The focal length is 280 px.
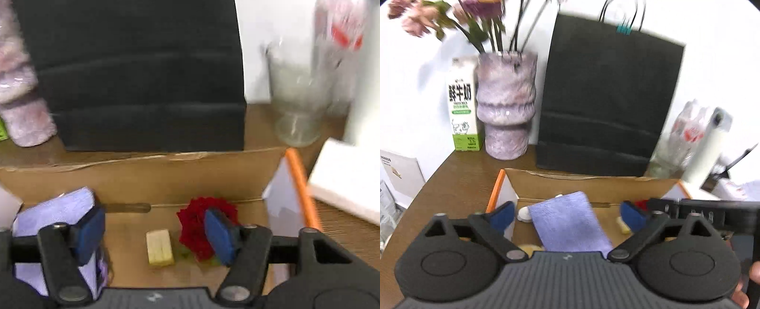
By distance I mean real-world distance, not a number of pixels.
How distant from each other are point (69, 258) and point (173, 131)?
267 mm

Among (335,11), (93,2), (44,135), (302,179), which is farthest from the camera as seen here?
(44,135)

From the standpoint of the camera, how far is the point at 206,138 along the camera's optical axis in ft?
1.076

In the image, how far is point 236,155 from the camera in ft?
0.754

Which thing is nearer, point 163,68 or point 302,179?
point 302,179

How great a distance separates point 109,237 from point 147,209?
0.048 metres

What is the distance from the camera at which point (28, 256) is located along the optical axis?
0.258 ft

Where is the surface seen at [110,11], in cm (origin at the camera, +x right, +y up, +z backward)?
(-7.7, 14.4, -24.1)

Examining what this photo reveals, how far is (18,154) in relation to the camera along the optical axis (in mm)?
386

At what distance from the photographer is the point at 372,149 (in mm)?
259

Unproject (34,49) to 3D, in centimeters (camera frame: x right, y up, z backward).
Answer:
(-18.4, 12.6, -27.4)

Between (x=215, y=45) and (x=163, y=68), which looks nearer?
(x=215, y=45)

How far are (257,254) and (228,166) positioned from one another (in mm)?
161

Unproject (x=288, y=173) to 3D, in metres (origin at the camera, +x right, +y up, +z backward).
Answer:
(0.081, -0.015, -0.216)

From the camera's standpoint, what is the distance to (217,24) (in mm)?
234

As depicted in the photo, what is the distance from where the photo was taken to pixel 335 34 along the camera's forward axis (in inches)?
10.79

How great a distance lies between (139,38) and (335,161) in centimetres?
23.9

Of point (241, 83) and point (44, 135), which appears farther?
point (44, 135)

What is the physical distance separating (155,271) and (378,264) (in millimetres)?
211

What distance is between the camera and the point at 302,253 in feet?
0.254

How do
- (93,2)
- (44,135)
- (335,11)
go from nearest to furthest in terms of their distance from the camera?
(93,2) < (335,11) < (44,135)

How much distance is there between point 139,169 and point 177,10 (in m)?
0.152

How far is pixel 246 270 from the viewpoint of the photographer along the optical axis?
0.224ft
